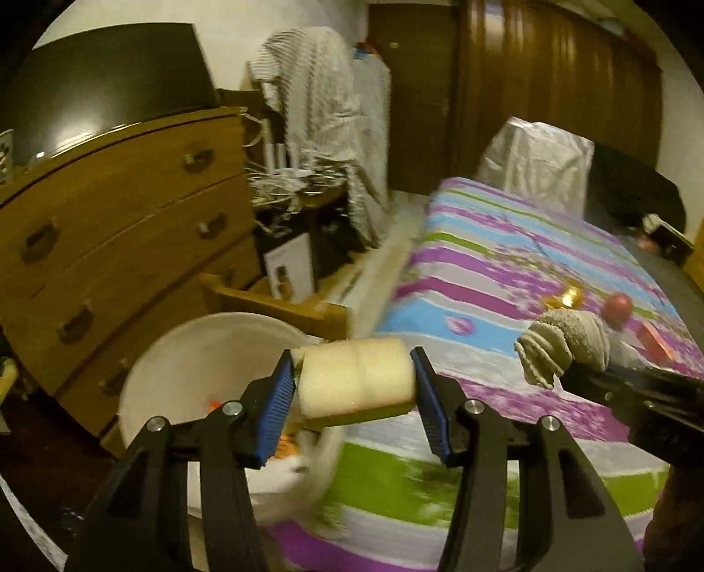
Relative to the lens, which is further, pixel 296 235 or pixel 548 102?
pixel 548 102

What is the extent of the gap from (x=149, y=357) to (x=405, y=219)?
6.450 ft

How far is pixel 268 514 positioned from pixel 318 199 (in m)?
1.067

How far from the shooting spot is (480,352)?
0.319 metres

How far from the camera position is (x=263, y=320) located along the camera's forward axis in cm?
31.8

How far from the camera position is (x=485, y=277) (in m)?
0.464

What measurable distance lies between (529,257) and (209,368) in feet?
2.274

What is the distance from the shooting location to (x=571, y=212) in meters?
1.222

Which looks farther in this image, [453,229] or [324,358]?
[453,229]

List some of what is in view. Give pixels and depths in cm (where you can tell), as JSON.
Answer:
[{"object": "pale foam sponge", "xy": [357, 379], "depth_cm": 9.9}, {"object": "wooden dresser", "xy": [110, 229]}, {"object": "white bucket", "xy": [176, 352], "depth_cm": 29.1}]

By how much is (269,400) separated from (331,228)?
1.167 m

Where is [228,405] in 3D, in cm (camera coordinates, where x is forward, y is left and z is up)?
(7.5, 4.0, -3.7)

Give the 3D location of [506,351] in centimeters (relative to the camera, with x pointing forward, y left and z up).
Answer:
(32.1, -20.8, -8.3)

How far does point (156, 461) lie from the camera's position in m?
0.046

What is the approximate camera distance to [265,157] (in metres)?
1.141

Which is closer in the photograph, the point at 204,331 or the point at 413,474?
the point at 413,474

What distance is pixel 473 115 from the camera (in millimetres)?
1575

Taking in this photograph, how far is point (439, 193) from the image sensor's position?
36.32 inches
